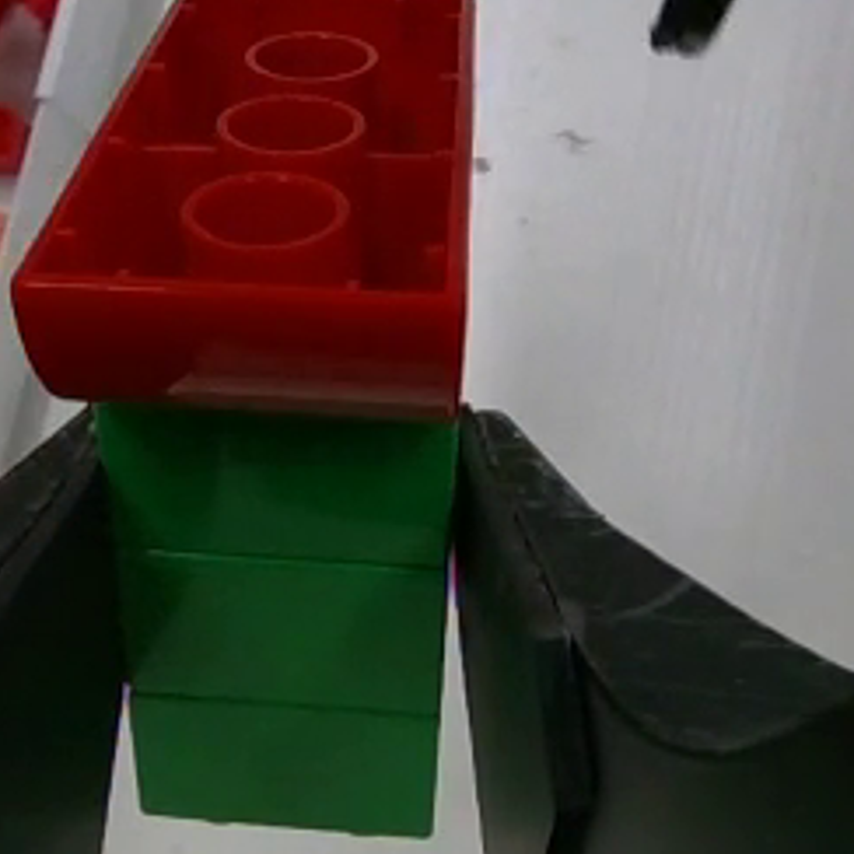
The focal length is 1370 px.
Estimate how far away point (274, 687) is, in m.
0.136
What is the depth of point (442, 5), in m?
0.145
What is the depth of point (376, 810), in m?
0.144
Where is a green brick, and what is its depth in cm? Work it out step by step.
Position in the image: (211, 481)
Edge pixels: (109, 475), (451, 497)
Span in the image = sqrt((451 - 109)^2 + (497 - 475)^2) = 343 px
Real span: about 3.1 cm
Depth = focal length * real span / span in the image = 1370 * 3.1 / 343 = 12.4 cm
